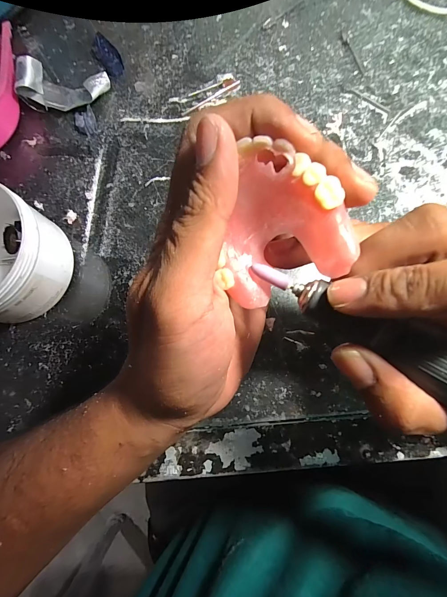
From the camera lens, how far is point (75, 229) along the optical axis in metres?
0.244

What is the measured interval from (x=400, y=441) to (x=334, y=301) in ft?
0.548

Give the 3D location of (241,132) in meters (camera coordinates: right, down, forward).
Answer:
(0.007, -0.060, 0.106)

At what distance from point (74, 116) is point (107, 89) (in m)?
0.038

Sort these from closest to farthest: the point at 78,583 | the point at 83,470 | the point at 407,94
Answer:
1. the point at 83,470
2. the point at 407,94
3. the point at 78,583

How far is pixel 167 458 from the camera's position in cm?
21.0

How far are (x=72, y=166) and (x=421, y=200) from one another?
294 mm

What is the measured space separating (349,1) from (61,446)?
16.59 inches

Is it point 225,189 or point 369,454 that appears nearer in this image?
point 225,189

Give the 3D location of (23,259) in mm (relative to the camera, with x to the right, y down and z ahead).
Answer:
(-124, -24, 182)

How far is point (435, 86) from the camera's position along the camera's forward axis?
0.254 meters

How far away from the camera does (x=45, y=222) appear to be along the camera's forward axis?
0.214 meters

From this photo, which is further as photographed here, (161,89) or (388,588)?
(161,89)

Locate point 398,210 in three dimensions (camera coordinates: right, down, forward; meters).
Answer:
(0.140, -0.070, 0.235)

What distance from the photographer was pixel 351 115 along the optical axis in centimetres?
25.3

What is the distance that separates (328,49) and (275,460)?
13.79 inches

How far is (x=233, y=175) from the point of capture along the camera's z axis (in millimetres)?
100

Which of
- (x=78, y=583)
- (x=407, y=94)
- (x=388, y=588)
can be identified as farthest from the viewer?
(x=78, y=583)

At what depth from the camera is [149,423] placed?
129 millimetres

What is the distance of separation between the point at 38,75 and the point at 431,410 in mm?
360

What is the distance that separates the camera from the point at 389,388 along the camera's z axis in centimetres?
10.4

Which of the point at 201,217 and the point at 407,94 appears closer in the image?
the point at 201,217

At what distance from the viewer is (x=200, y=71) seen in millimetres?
269
